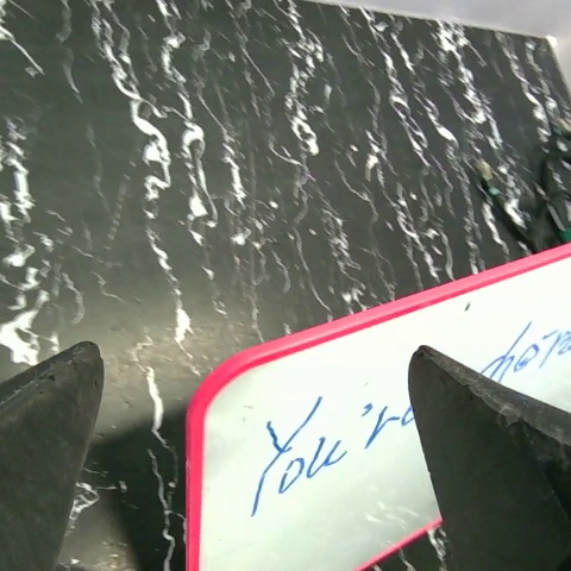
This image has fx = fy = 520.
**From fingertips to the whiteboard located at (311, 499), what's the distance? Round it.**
0.17 meters

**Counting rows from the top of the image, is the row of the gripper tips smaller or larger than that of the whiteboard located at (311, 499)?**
smaller

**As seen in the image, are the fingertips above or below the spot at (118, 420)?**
above

